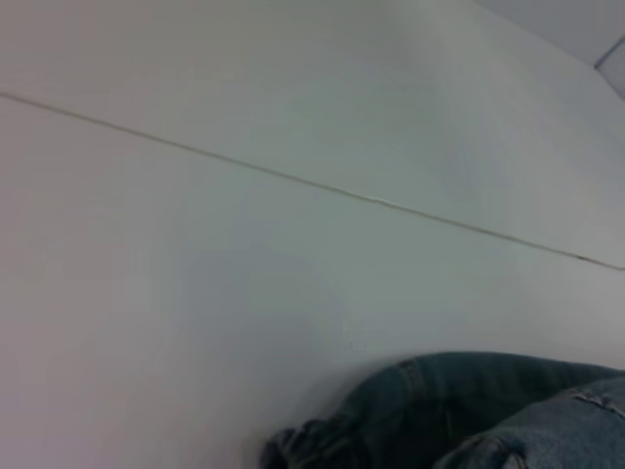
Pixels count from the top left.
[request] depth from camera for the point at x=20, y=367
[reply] 8.6 in
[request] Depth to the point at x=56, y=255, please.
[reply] 10.1 in
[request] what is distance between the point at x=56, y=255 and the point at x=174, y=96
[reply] 6.0 in
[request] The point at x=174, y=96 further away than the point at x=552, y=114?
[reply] nope
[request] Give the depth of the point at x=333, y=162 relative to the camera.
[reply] 16.5 in
